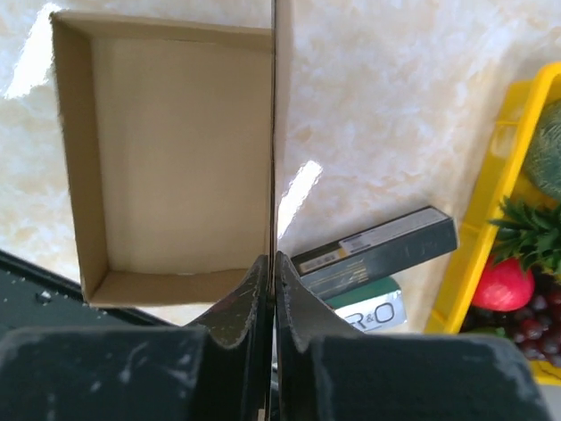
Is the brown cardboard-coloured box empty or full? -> Empty
Which is closest to the camera between the surface at <415, 210> and the surface at <537, 101>? -> the surface at <537, 101>
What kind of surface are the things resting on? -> A pale, marble-patterned surface
Estimate the camera's range to the tray at <176, 156>. Answer in meters. -> 0.372 meters
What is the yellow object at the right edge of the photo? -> A plastic basket or crate
Give an estimate of the distance between the surface at <361, 401> and the tray at <176, 156>. Answer in meters. -> 0.370 meters
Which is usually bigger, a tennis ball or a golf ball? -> A tennis ball is usually bigger than a golf ball.
